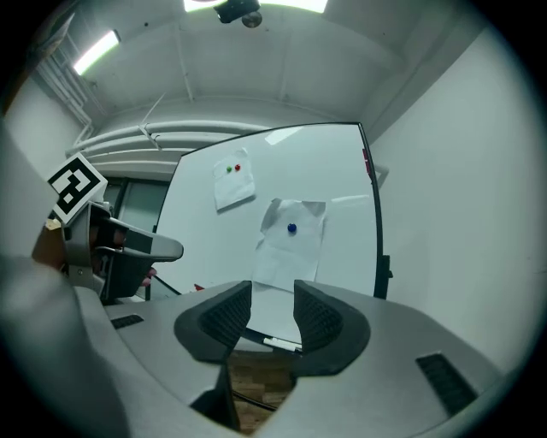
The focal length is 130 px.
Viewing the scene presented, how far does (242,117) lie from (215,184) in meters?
1.57

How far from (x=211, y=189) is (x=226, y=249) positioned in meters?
0.32

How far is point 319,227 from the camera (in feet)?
1.31

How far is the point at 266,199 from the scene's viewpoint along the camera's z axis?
0.49 metres

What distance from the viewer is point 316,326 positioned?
70mm

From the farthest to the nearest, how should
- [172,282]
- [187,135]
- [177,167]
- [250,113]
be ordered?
[250,113], [187,135], [177,167], [172,282]

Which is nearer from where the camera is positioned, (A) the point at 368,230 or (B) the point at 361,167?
(A) the point at 368,230

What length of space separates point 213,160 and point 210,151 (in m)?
0.10

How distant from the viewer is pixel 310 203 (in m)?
0.43

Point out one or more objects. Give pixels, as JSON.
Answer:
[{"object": "ceiling light", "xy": [93, 51]}]

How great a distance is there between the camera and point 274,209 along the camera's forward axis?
18.14 inches

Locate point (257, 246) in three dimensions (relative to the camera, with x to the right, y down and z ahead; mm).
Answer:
(-56, 108, 445)

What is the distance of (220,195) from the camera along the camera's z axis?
0.57 meters

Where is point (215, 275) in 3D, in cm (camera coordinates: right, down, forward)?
(-23.1, 23.5, 46.5)

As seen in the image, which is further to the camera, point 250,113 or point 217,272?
point 250,113

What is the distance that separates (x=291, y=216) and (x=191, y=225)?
49.1 centimetres

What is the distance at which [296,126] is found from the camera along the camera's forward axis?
556 millimetres

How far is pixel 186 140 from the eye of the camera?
106.9 centimetres
